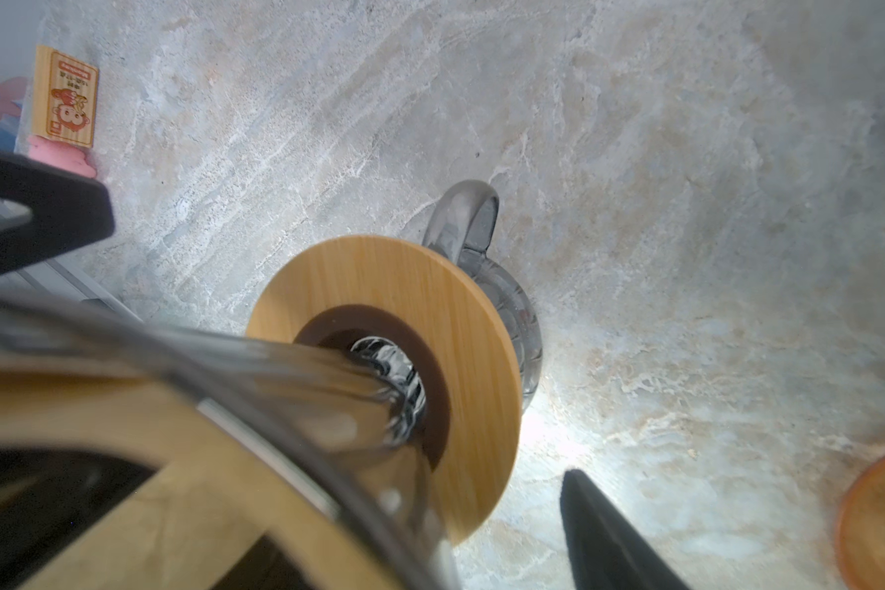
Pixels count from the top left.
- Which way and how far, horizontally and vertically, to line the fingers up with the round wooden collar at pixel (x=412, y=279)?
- Left 1.0 centimetres, up 4.7 centimetres
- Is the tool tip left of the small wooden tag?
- No
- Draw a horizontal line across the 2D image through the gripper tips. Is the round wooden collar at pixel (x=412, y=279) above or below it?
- Above
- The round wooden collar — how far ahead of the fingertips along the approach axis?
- 2.9 centimetres
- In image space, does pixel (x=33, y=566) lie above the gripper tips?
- No
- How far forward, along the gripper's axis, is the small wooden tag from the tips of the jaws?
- 23.6 centimetres
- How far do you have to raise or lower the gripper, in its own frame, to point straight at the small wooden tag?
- Up 10.1 centimetres
